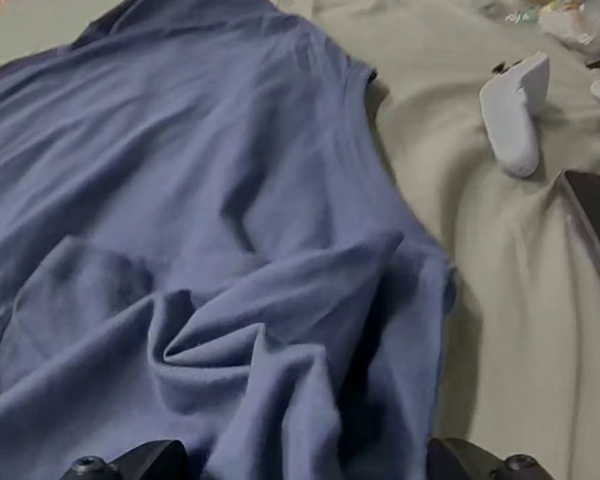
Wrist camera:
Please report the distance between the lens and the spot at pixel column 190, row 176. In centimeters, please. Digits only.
21.3
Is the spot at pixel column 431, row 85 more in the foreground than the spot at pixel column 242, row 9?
Yes
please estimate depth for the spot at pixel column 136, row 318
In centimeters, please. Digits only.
19.0
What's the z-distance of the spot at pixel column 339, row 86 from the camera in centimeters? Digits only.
27.5
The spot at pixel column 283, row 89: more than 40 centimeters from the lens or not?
No
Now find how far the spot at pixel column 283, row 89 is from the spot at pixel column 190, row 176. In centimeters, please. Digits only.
11.0
